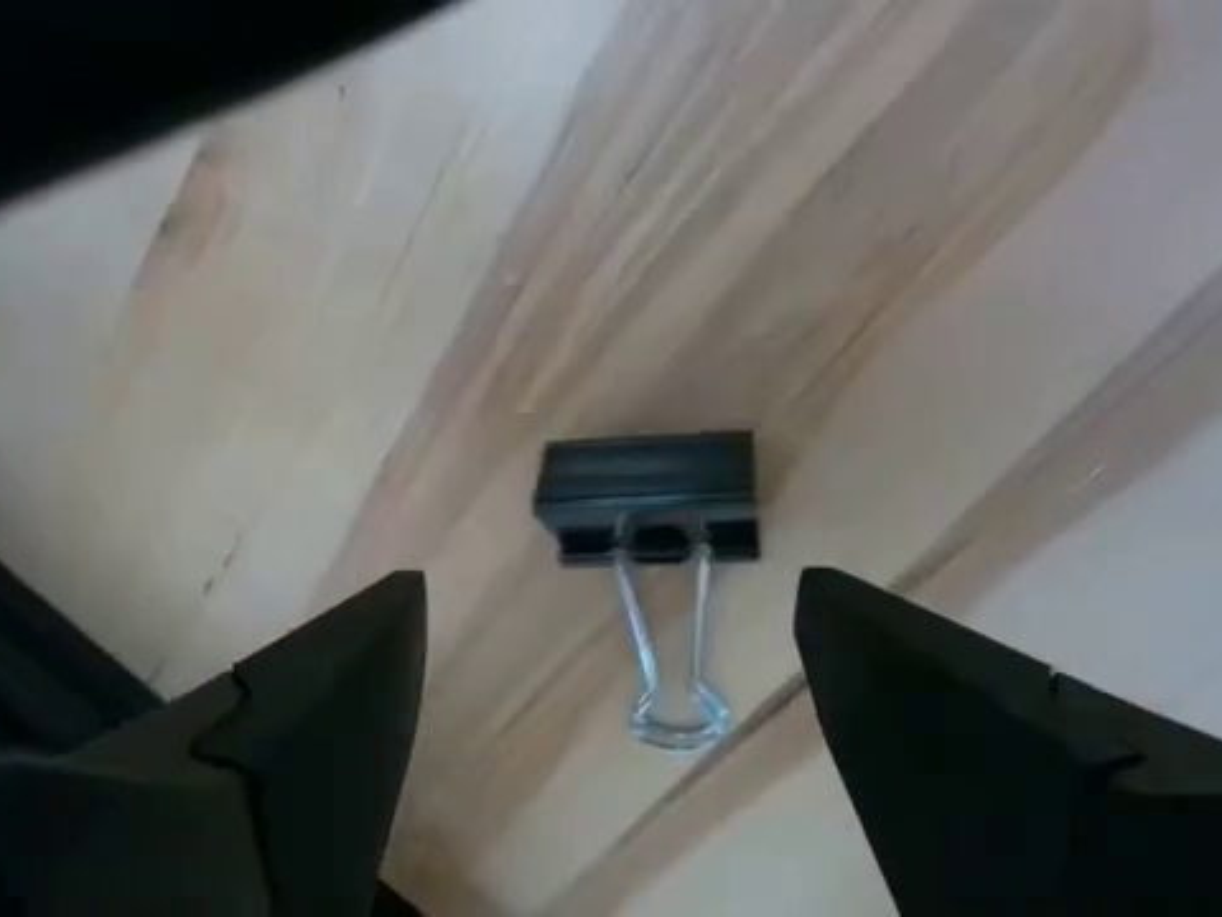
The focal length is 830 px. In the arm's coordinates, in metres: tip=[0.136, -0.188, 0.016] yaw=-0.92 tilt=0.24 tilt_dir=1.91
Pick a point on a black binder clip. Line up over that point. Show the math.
Black binder clip: pixel (647, 497)
Going straight down, the gripper lands at: (640, 547)
Error right in the image ≈ 0.001 m
Error up in the image ≈ 0.009 m
Image right, in the arm's axes = (cos(yaw), sin(yaw)) = (cos(-0.92), sin(-0.92)) = (0.606, -0.796)
Image up, in the arm's axes = (-sin(yaw), cos(yaw)) = (0.796, 0.606)
Move = error right * image right + error up * image up = 0.001 * (0.606, -0.796) + 0.009 * (0.796, 0.606) = (0.008, 0.005) m
New position = tip + move = (0.136, -0.188) + (0.008, 0.005) = (0.144, -0.183) m
Length of the move = sqrt(0.008^2 + 0.005^2) = 0.009 m
Already lined up (within 0.02 m)? 0.009 < 0.02, so yes
